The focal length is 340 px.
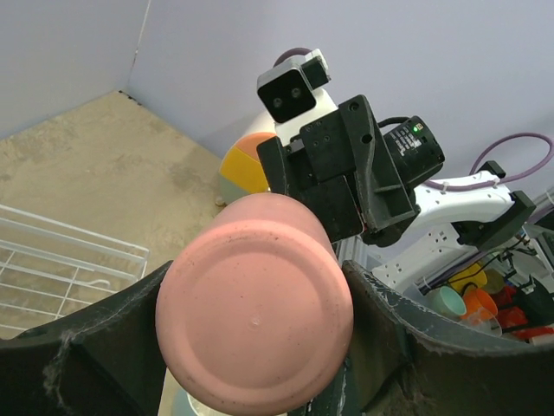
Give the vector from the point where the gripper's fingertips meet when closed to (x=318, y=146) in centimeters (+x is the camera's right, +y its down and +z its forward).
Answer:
(3.9, -7.8, 12.7)

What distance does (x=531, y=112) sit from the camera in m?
0.710

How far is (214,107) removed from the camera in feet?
2.956

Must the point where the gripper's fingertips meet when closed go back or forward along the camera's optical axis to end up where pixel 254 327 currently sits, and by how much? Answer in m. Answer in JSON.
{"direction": "back", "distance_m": 0.049}

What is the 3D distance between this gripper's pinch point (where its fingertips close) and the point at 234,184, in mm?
610

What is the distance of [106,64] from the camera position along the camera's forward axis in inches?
31.39

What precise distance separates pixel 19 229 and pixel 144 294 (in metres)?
0.587

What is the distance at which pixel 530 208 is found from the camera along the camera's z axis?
1.534ft

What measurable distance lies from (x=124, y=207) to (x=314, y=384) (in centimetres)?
66.2

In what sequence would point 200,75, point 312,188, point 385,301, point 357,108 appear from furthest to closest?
point 200,75
point 312,188
point 357,108
point 385,301

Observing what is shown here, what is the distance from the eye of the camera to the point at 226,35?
79.1 centimetres

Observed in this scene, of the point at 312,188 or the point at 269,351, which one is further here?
the point at 312,188

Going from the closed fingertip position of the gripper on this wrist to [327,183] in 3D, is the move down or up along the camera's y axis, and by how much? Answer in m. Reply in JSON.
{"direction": "up", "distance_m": 0.047}

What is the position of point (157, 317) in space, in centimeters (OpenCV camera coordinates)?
(-3.8, 3.2, 10.2)

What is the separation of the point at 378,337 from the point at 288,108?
0.244 meters

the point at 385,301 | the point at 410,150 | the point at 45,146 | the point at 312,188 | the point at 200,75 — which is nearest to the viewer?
the point at 385,301

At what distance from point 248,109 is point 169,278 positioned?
32.65 inches

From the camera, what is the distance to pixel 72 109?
2.523 ft

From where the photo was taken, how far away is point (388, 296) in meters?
0.098

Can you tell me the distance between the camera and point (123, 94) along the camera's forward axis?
2.948 ft

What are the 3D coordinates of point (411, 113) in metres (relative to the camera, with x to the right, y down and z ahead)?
(0.302, -0.225, 0.777)

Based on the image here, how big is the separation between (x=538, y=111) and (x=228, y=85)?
2.312 ft

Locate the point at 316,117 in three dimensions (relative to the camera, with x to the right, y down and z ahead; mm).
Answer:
(31, -82, 296)

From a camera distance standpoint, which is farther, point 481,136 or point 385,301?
point 481,136

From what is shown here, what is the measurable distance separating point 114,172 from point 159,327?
2.308ft

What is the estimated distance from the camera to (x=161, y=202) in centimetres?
73.0

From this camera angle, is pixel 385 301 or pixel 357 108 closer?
pixel 385 301
